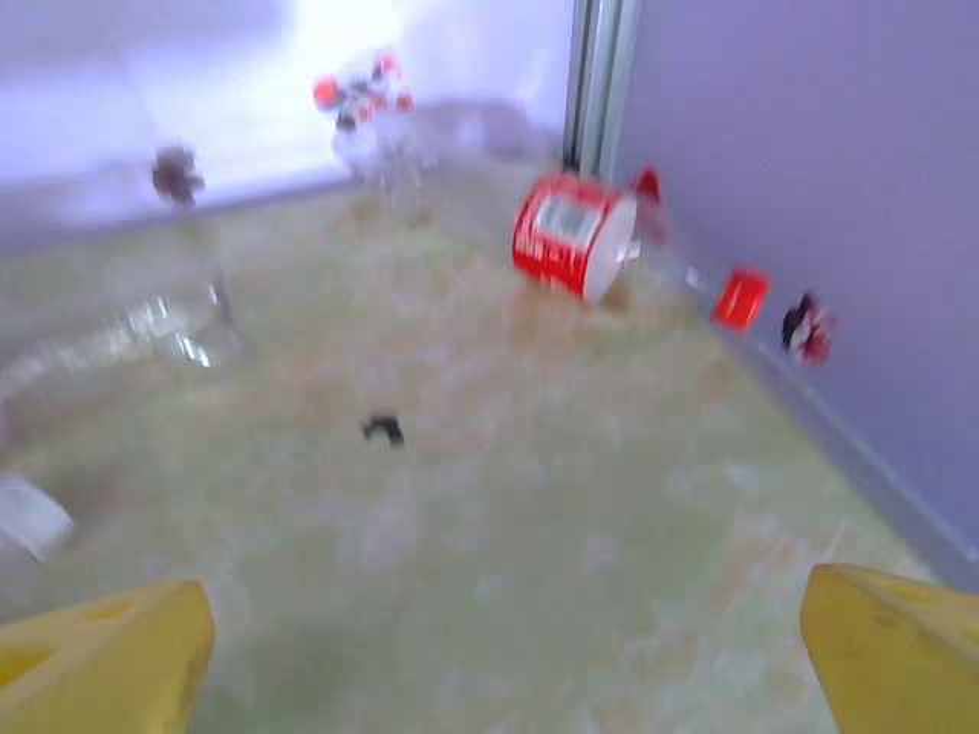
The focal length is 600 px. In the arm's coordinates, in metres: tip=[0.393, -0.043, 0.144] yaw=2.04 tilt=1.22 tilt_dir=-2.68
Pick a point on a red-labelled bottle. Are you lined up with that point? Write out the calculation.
Red-labelled bottle: pixel (578, 231)
Going straight down, the gripper lands: below the picture
Gap right in the picture ≈ 0.043 m
Gap up in the picture ≈ 0.227 m
Picture right, in the arm's axes = (cos(yaw), sin(yaw)) = (cos(2.04), sin(2.04)) = (-0.452, 0.892)
Picture up, in the arm's axes = (-sin(yaw), cos(yaw)) = (-0.892, -0.452)
Move = gap right · picture right + gap up · picture up = 0.043 · (-0.452, 0.892) + 0.227 · (-0.892, -0.452) = (-0.222, -0.064) m
New position = tip + move = (0.393, -0.043) + (-0.222, -0.064) = (0.171, -0.107) m
Distance to move = √((-0.222)² + (-0.064)²) = 0.231 m
Lined up (within 0.02 m)? 0.231 ≥ 0.02, so no
